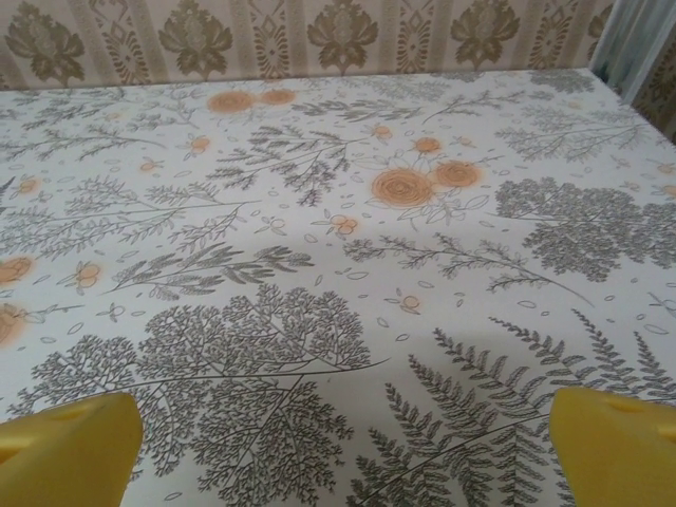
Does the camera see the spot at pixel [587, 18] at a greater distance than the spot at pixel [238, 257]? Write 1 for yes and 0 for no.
1
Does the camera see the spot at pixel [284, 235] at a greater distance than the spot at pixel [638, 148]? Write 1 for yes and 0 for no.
0
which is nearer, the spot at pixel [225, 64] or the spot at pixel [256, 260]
The spot at pixel [256, 260].
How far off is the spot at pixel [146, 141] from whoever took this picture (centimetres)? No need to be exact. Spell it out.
Thirty-two centimetres.
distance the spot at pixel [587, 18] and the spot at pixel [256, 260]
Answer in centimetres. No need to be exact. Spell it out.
Forty-two centimetres.
